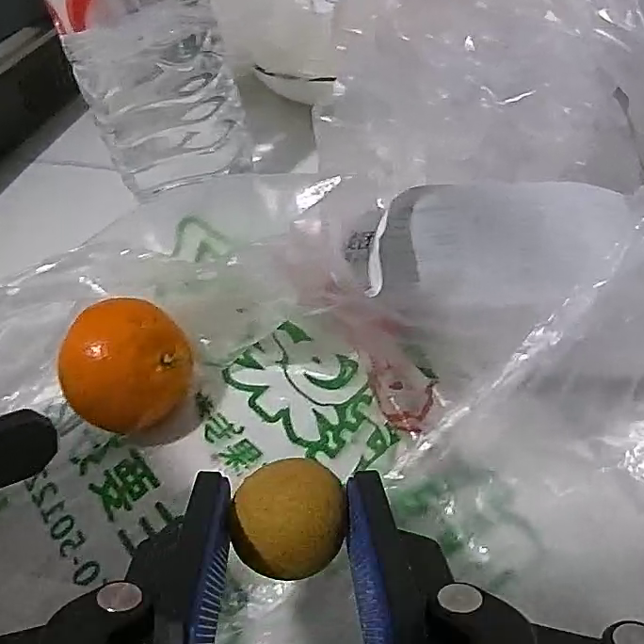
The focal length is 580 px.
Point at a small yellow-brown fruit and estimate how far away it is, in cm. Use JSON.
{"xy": [285, 518], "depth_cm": 10.9}
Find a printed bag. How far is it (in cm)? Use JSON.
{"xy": [295, 398], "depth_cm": 19.0}
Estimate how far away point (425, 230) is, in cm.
12.9
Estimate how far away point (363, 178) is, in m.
0.152
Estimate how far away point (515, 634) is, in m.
0.068
